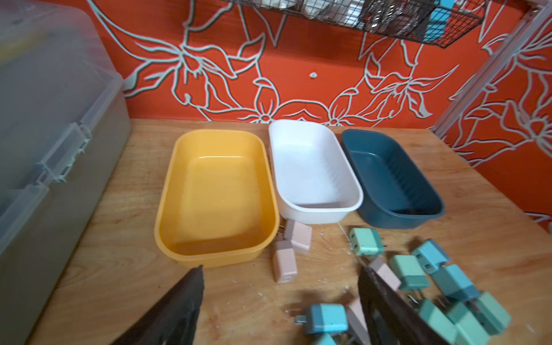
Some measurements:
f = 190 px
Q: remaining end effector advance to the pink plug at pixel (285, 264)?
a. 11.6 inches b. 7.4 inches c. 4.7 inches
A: c
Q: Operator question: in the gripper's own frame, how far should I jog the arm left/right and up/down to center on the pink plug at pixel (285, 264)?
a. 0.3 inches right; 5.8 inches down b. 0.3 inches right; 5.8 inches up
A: a
